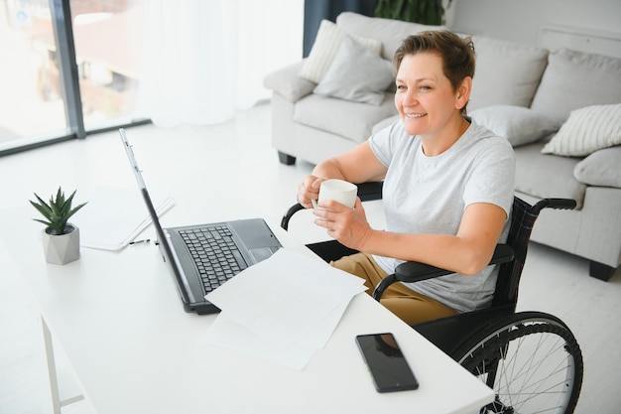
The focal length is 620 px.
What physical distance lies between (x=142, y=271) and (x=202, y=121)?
10.4 ft

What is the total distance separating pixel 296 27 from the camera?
5.10 meters

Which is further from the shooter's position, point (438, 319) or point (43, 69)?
point (43, 69)

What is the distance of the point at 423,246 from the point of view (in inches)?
55.1

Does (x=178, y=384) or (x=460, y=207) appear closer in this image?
(x=178, y=384)

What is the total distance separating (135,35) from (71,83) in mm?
762

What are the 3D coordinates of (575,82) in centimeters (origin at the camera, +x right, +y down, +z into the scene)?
(129, -60, 304)

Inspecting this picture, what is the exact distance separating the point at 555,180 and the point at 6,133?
3.14 metres

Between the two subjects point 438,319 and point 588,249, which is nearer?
point 438,319

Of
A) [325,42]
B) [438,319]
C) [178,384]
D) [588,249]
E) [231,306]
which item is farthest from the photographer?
[325,42]

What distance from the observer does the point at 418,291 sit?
5.33ft

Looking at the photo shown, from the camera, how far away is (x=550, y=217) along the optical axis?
9.07 ft

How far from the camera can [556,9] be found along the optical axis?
5074 millimetres

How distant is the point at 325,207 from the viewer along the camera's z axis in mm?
1386

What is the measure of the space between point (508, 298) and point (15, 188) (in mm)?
2667

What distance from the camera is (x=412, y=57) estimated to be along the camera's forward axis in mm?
1513

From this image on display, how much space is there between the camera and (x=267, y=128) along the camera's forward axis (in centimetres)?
447

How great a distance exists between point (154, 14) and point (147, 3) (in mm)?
78

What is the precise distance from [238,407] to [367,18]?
3.32m

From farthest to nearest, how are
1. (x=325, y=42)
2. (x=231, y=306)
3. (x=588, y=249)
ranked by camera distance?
(x=325, y=42)
(x=588, y=249)
(x=231, y=306)

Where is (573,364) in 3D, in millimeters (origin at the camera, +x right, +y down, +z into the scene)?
(693, 415, 1643)

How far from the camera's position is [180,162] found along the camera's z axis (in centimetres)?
372

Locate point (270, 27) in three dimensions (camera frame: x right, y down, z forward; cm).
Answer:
(-32, -141, 492)
